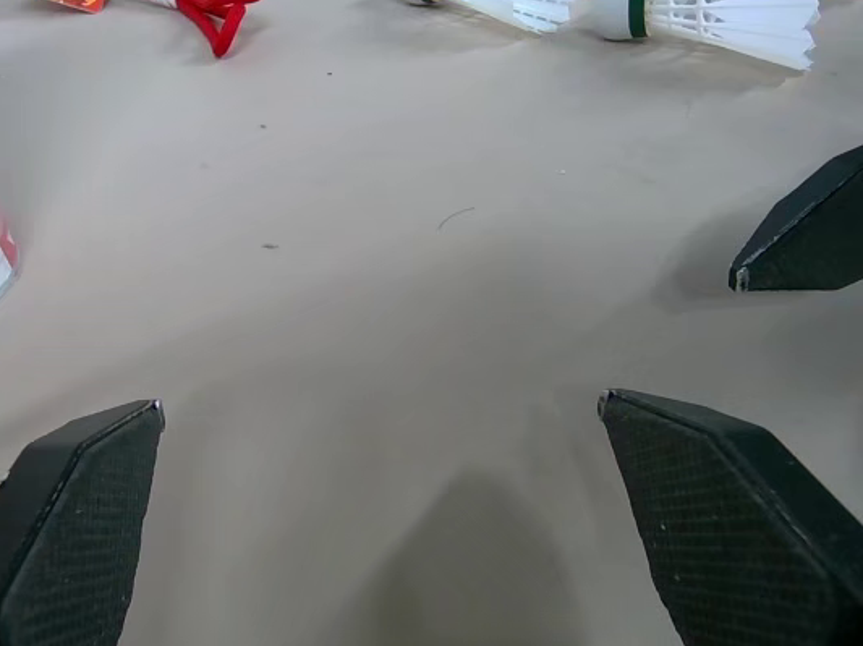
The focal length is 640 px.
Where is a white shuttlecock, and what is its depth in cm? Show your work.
Pixel: (760, 17)
Endpoints: (595, 22), (813, 22)
Span in pixels = 813 - 595 = 218 px
True span ≈ 7.2 cm
Depth = focal length · true span / span in pixels = 640 · 7.2 / 218 = 21.1 cm
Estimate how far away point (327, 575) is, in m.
0.102
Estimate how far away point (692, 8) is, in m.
0.223
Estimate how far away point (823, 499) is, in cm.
6.4
